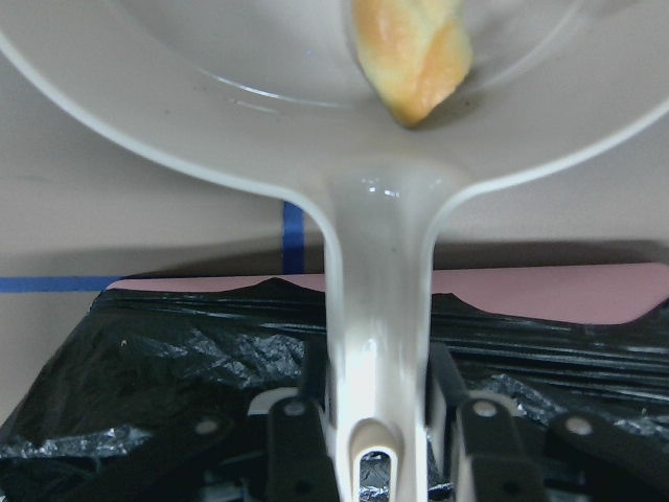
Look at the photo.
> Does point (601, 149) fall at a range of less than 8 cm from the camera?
No.
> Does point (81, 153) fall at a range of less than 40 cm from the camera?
Yes.
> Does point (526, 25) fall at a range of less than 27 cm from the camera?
Yes.
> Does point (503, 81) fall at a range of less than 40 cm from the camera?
Yes.
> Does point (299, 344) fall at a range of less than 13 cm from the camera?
No.
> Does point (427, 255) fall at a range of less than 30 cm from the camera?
Yes.
